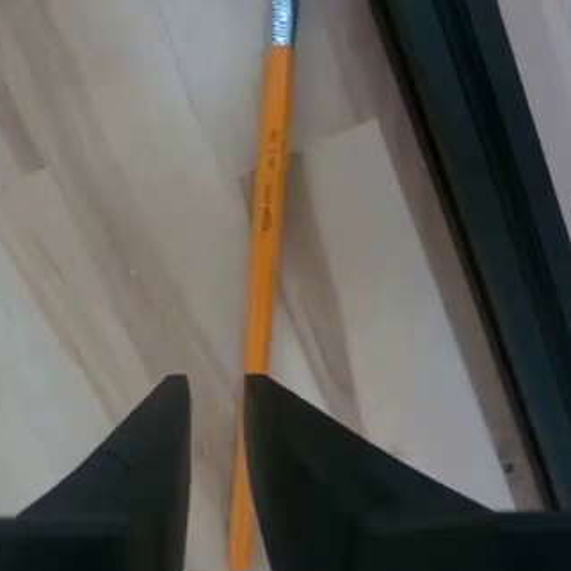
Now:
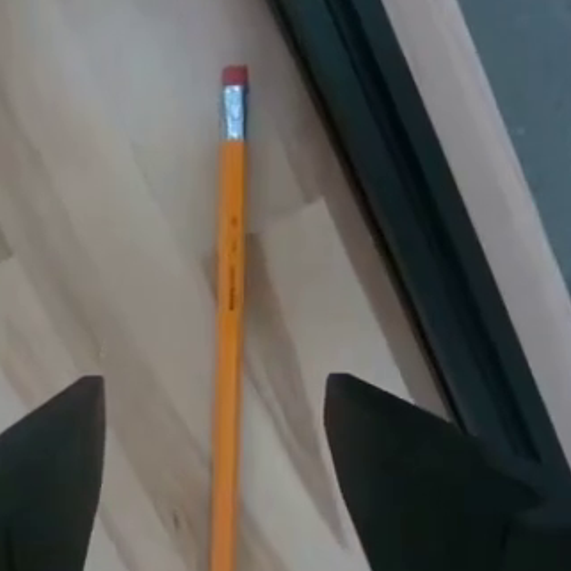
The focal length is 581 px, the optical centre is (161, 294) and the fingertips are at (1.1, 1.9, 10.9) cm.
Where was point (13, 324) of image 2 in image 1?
[41, 239]
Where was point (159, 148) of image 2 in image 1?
[202, 58]
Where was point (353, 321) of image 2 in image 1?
[397, 249]
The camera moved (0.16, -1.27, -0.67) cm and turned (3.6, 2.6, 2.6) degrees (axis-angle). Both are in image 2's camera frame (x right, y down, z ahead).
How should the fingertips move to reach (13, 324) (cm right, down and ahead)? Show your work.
Match in image 1: (41, 239)
Lens distortion: small
With the camera's turn undone = (41, 239) rotated by (-3.6, -2.6, -2.6) degrees = (12, 281)
Shift in y = 281 - 324 = -43 px
Pixels from centre = 281 - 294 = -13 px
Depth = (focal length * move down - pixels from centre * move ahead) / shift = (581 * (-1.27) - (-13) * (-0.67)) / (-43) = (-737.87 - 8.71) / (-43) = -746.58 / (-43) = 17.4 cm
Right of the camera = (x - centre x) * depth / focal length = (13 - 161) * 17.4 / 581 = -4.4 cm
Down from the camera = (y - centre y) * depth / focal length = (324 - 294) * 17.4 / 581 = 0.9 cm
Offset = (right, down, depth) - fingertips = (-4.4, 0.9, 17.4) - (1.1, 1.9, 10.9) = (-5.5, -1.0, 6.5) cm
If I closed now, would that point be between the fingertips? no
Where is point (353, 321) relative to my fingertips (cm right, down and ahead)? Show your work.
Match in image 1: (397, 249)
Lens distortion: small
With the camera's turn undone = (397, 249) rotated by (-3.6, -2.6, -2.6) degrees = (365, 276)
Shift in y = 276 - 321 = -45 px
Pixels from centre = 276 - 294 = -18 px
Depth = (focal length * move down - pixels from centre * move ahead) / shift = (581 * (-1.27) - (-18) * (-0.67)) / (-45) = (-737.87 - 12.06) / (-45) = -749.93 / (-45) = 16.7 cm
Right of the camera = (x - centre x) * depth / focal length = (353 - 161) * 16.7 / 581 = 5.5 cm
Down from the camera = (y - centre y) * depth / focal length = (321 - 294) * 16.7 / 581 = 0.8 cm
Offset = (right, down, depth) - fingertips = (5.5, 0.8, 16.7) - (1.1, 1.9, 10.9) = (4.4, -1.1, 5.8) cm
If I closed now, would that point be between the fingertips? no
